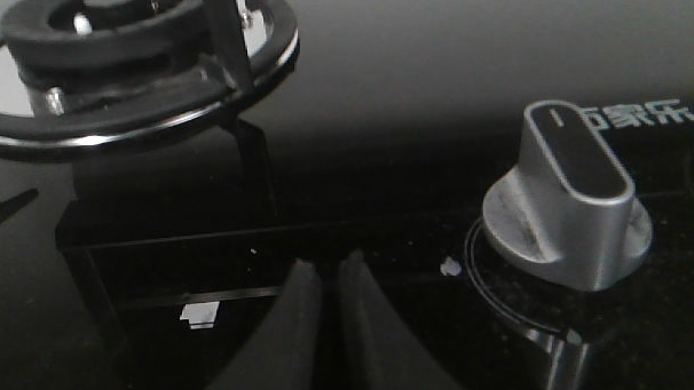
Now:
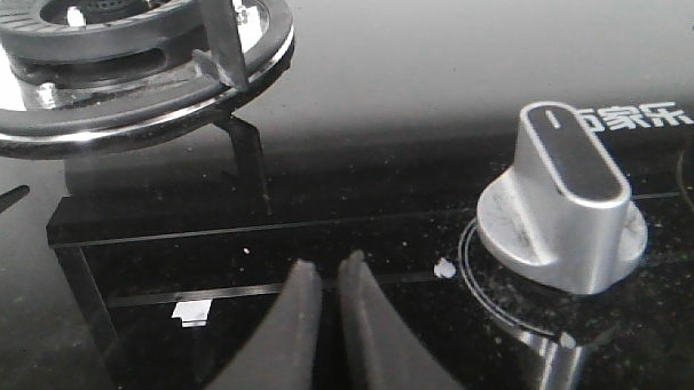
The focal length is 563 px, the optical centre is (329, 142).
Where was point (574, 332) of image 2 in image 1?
[580, 329]
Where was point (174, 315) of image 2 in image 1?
[182, 317]
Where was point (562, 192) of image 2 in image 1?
[567, 190]
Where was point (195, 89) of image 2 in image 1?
[201, 93]
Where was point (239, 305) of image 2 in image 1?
[247, 307]
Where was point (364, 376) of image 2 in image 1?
on the gripper
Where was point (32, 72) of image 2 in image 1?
[40, 78]
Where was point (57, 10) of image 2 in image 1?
[65, 18]
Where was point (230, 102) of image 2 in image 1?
[236, 105]
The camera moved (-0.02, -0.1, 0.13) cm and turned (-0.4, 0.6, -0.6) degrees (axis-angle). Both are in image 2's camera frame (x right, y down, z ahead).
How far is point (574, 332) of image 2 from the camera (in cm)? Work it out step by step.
Match in image 1: (580, 329)
Lens distortion: small
With the camera's turn undone = (580, 329) rotated by (0.4, -0.6, 0.6) degrees = (570, 326)
Disparity in y = 326 − 332 = -6 px, too small to triangulate
Depth by eye ≈ 14.3 cm
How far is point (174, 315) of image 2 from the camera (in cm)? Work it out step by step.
Match in image 1: (182, 317)
Lens distortion: small
With the camera's turn undone = (182, 317) rotated by (0.4, -0.6, 0.6) degrees = (174, 312)
Disparity in y = 312 − 315 = -3 px, too small to triangulate
Depth by eye ≈ 16.5 cm
